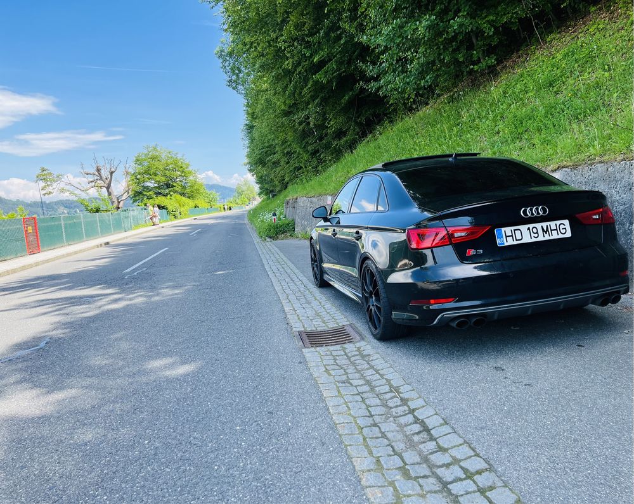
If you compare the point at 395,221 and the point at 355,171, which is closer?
the point at 395,221

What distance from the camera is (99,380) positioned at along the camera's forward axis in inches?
145

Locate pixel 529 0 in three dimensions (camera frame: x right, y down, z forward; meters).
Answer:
(4.58, -5.43, 9.26)

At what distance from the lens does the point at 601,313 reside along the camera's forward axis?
417cm

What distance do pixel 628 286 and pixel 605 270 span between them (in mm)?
400

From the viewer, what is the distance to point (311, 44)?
1430cm

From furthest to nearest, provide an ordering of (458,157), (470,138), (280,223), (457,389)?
(280,223) → (470,138) → (458,157) → (457,389)

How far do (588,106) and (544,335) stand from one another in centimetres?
445

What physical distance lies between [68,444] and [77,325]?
11.3 feet

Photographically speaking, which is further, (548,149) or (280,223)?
(280,223)

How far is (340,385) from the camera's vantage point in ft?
10.8

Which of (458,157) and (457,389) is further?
(458,157)

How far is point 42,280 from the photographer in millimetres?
10641

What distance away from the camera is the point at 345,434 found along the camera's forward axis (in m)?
2.58

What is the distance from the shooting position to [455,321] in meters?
3.31

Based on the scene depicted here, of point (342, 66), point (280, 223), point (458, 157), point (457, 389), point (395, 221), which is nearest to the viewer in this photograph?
point (457, 389)

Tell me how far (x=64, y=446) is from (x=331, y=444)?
1.65 meters

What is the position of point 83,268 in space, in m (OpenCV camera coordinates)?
(-6.67, 0.48, 12.27)

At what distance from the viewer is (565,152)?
5.60m

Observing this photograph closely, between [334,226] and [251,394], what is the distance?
2792mm

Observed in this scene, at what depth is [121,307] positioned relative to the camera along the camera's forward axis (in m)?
6.62

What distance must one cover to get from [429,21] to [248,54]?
9.32m

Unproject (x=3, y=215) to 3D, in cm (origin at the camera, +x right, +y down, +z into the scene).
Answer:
(-2110, -245, 2891)
